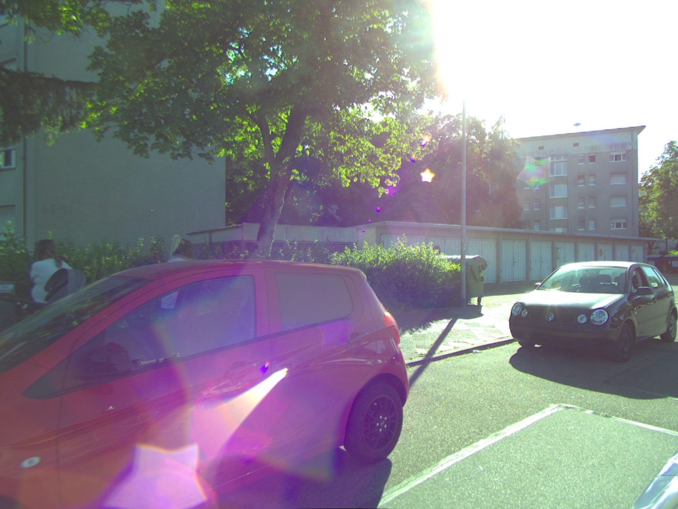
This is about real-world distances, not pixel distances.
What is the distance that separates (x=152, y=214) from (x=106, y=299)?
19438 millimetres

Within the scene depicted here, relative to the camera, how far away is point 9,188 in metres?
15.9

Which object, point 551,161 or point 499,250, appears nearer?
point 499,250

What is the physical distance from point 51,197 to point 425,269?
14057 mm

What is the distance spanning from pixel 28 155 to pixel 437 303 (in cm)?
1535

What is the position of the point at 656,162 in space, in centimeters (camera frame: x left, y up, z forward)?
(-4215, 1171, 5508)

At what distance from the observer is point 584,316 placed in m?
6.09

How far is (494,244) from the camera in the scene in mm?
21892

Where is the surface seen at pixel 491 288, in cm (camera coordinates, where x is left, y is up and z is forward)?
(-650, -139, 1785)

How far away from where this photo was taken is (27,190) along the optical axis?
50.7ft

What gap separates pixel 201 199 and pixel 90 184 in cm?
639

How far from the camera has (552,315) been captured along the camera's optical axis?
629 centimetres

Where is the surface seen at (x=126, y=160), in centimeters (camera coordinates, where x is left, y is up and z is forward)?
(940, 398, 1869)

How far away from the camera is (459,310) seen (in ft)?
35.0

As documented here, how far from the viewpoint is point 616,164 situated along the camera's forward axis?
50569 mm

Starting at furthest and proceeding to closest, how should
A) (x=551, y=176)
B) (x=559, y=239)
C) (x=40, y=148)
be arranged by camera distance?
(x=551, y=176) > (x=559, y=239) > (x=40, y=148)

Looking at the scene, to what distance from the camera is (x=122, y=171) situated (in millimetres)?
18562

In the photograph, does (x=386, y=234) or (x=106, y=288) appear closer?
(x=106, y=288)

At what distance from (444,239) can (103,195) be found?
49.5ft

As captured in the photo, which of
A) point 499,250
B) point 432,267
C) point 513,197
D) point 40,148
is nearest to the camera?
point 432,267

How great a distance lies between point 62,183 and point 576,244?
27.9 m

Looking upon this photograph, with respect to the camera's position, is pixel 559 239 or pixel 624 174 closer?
pixel 559 239

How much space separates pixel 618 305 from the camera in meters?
5.91
